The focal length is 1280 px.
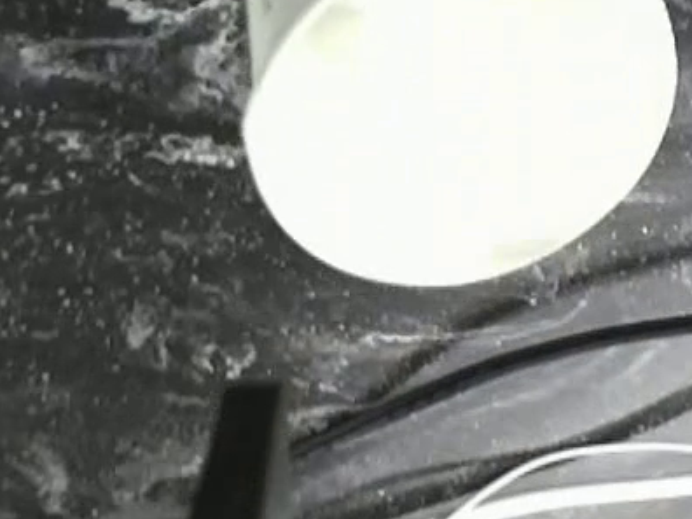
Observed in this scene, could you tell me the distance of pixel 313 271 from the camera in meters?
0.422

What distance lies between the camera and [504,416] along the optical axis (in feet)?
1.627

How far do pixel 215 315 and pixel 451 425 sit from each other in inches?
4.58

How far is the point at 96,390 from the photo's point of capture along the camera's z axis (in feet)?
1.428

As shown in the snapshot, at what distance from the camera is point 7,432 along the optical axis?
1.442 ft

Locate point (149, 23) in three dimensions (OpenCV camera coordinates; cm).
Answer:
(-5.3, -6.4, 34.9)

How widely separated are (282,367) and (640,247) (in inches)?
5.24

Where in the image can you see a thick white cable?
(640, 491)

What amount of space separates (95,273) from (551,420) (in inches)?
7.80

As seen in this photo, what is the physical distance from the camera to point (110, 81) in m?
0.358

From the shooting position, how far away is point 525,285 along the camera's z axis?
0.449 m

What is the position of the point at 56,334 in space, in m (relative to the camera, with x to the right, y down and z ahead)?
(-0.093, 0.024, 0.415)

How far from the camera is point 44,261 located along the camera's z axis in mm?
394

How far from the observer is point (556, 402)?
49.7 centimetres
